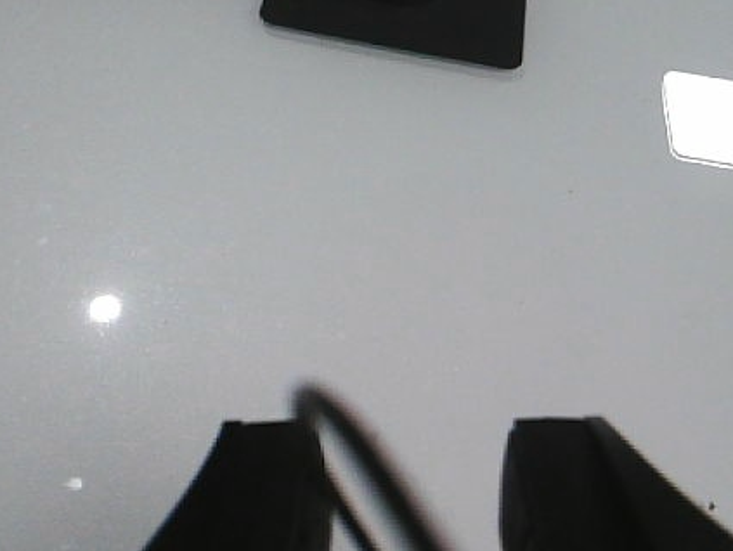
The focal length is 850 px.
From where this photo was taken, how far away is pixel (x=337, y=297)? Answer in meters. No need to be exact. Answer: about 0.41 meters
Estimate, in the real 3D scene, the distance from pixel (x=253, y=142) to pixel (x=291, y=335). Answer in meters. No need to be exact. Answer: about 0.12 meters
For pixel (x=104, y=177) and pixel (x=104, y=489), how much farther from the camera is the first? Answer in meters. No need to be exact. Answer: about 0.09 meters
Looking at this photo, what's the depth of pixel (x=418, y=489)? Answer in meters. No need to be exact. Answer: about 0.36 meters
How far is it from pixel (x=447, y=271) over to pixel (x=104, y=489)? Answer in meters. No need to be exact. Answer: about 0.19 meters
